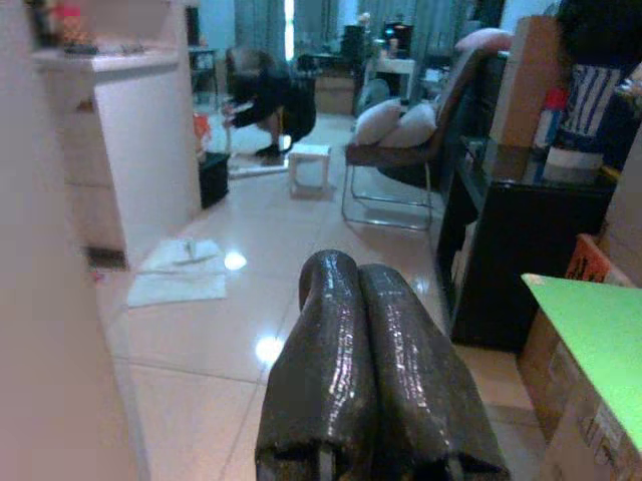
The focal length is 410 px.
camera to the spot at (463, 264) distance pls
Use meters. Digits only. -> 1.199
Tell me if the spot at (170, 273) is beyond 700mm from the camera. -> yes
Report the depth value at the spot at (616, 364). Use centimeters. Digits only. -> 47.7
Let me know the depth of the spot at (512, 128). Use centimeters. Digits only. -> 124.5
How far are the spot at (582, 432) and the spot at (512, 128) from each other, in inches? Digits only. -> 36.5
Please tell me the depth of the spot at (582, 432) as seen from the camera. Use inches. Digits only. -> 23.2
